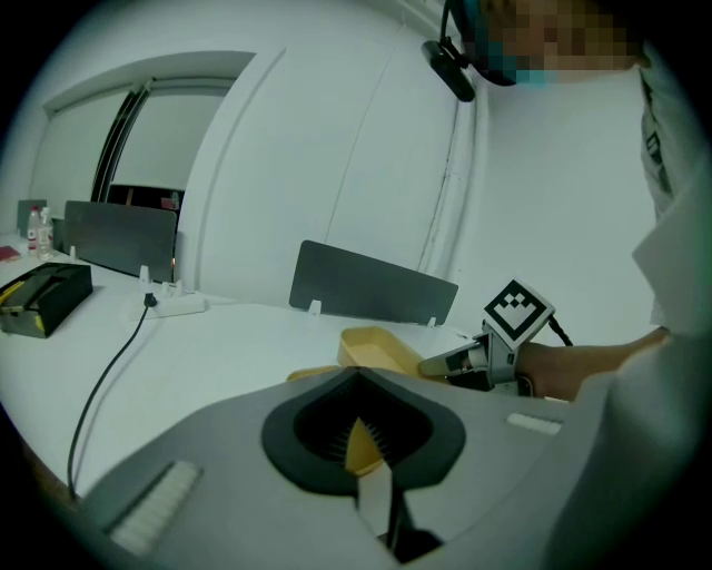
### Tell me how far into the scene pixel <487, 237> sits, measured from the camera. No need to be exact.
Approximately 853 mm.

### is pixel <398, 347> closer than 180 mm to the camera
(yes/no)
No.

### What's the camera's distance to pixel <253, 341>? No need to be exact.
350 mm.

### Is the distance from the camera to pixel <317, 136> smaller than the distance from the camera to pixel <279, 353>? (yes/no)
No.

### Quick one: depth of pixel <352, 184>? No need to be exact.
About 626 mm.

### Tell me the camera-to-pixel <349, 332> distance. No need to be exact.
I'd estimate 276 mm.

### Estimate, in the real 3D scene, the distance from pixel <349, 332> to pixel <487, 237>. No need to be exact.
I get 1059 mm.

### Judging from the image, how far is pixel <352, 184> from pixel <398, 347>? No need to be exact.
~633 mm

